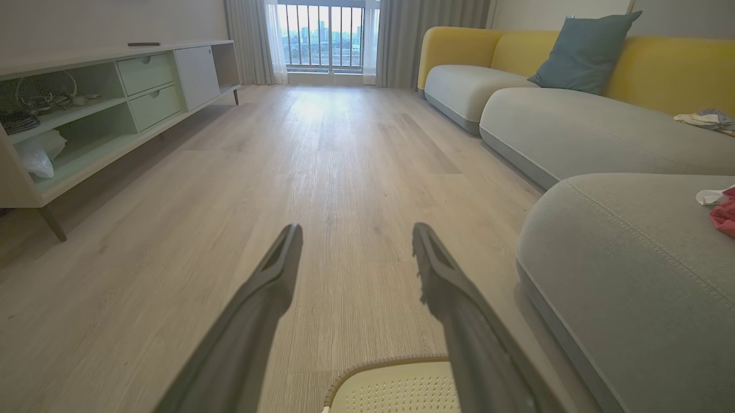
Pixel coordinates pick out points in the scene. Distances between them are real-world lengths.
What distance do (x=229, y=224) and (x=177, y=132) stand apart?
1.18 m

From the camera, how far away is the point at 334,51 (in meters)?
3.36

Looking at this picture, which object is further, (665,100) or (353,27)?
(353,27)

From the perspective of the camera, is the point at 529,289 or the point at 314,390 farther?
the point at 529,289

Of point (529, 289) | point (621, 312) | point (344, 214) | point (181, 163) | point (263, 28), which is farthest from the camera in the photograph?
point (263, 28)

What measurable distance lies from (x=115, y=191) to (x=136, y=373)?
896mm

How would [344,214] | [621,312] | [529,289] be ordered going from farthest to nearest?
[344,214], [529,289], [621,312]

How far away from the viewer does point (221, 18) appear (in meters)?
2.72

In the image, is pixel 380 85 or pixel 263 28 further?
pixel 380 85

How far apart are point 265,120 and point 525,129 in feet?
5.39

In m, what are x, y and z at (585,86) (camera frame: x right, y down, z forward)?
(1.171, -0.597, 1.452)

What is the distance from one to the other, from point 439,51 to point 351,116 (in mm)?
1122

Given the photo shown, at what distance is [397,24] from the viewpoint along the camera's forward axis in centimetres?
312.0

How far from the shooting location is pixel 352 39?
332.5 centimetres

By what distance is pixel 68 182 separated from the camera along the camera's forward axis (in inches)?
32.99

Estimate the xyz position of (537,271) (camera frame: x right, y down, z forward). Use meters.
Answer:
(0.376, 0.160, 0.607)

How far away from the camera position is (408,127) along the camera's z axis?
2015mm

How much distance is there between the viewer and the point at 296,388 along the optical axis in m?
0.53

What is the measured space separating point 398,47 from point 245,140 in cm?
236.3

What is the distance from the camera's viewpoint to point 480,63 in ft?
8.46

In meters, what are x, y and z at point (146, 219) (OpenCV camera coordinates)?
(-0.767, 0.076, 0.974)

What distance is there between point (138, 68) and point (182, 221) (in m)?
0.67

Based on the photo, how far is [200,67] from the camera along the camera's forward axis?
1586 mm
